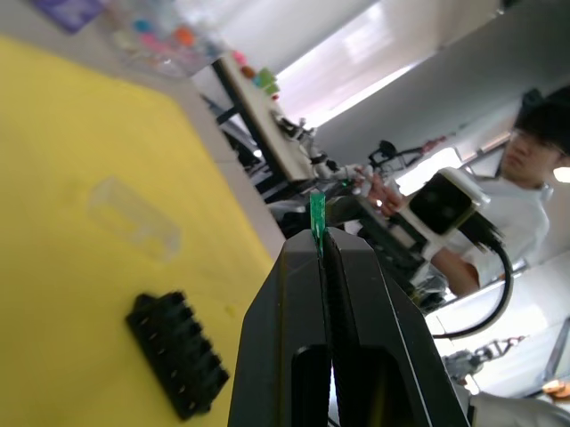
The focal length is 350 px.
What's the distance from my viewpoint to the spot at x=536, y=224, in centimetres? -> roughly 105.8 cm
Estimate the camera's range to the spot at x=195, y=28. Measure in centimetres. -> roughly 62.2 cm
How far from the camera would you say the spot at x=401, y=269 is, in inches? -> roughly 10.3 in
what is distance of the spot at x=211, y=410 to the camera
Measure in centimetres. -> roughly 28.5 cm
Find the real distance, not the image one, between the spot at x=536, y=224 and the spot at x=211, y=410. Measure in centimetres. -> roughly 114.7 cm
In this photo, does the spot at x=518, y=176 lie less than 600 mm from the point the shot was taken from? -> no
